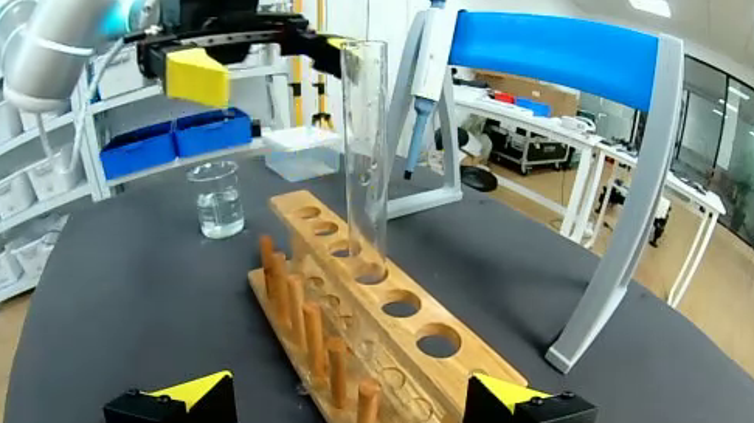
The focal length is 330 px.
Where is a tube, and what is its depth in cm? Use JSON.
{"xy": [365, 56], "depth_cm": 11.4}
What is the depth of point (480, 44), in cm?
24.8
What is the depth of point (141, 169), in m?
1.401
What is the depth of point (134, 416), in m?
0.065
